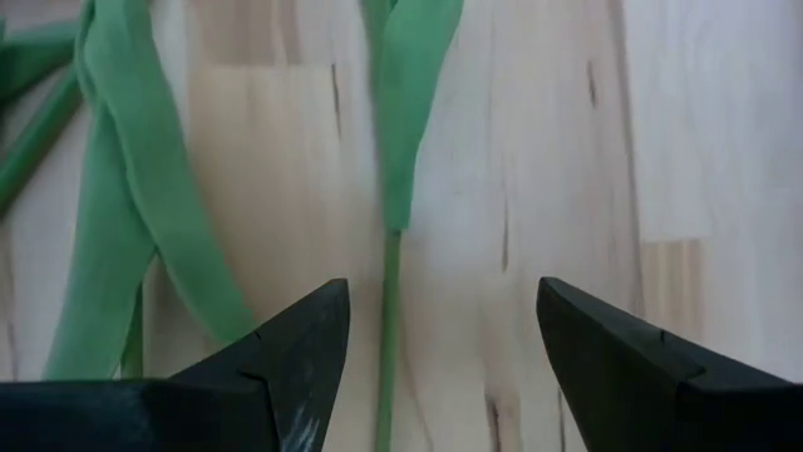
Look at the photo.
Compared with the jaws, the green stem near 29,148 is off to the left.
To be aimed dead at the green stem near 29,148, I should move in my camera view up.
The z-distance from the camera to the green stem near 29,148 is 101 millimetres.
